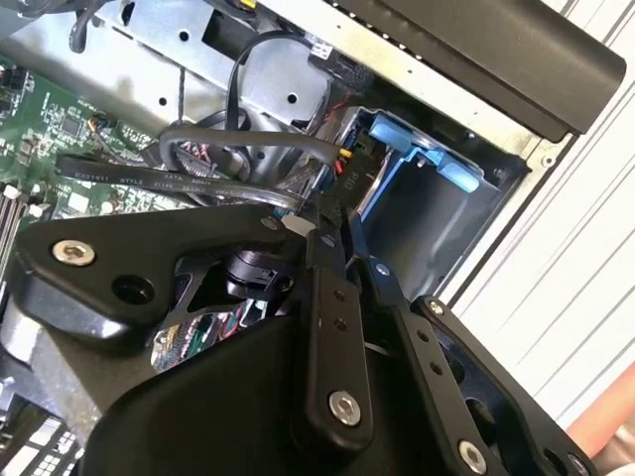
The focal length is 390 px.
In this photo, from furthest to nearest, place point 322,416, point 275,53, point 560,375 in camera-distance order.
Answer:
point 560,375
point 275,53
point 322,416

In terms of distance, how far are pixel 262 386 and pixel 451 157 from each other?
0.124 metres

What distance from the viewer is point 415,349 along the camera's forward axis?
8.4 cm

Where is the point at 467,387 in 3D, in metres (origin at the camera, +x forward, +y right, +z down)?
(0.098, 0.038, 0.038)

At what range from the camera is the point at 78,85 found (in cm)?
28.5

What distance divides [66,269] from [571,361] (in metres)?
0.436

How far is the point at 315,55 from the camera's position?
0.163 m

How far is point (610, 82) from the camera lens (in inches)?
5.32

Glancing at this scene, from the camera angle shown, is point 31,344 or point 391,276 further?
point 391,276

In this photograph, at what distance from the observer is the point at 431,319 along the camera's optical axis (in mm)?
108

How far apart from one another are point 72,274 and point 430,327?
0.077 m

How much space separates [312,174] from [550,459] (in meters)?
0.134

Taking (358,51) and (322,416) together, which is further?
(358,51)

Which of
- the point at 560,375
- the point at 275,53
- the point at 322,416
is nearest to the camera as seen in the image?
the point at 322,416

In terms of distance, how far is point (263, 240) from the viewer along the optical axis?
3.97 inches

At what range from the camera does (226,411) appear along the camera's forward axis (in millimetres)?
62

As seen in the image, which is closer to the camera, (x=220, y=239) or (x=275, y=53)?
(x=220, y=239)

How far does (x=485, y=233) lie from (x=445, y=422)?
0.343ft

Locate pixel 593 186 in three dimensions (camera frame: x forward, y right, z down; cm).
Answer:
(31.7, 22.6, -4.1)

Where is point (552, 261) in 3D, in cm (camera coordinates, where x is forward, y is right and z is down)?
(33.9, 20.5, 2.1)

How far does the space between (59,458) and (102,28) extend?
35.3cm

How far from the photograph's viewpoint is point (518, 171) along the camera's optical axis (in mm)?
151

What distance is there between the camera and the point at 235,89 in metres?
0.198
